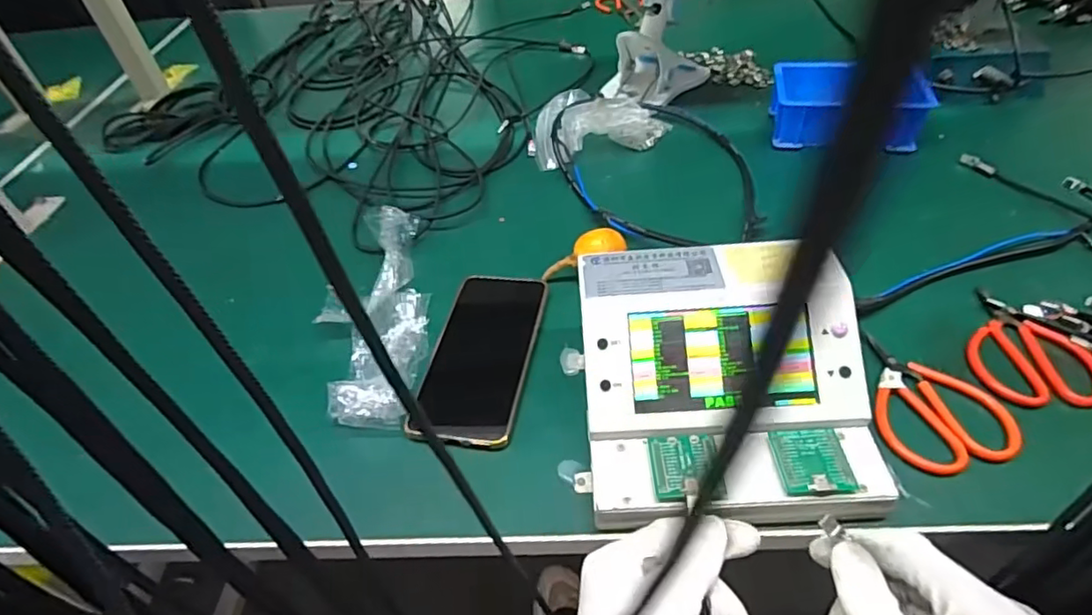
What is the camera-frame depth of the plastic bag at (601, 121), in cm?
66.8
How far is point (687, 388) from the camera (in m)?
0.33
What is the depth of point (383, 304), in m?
0.45
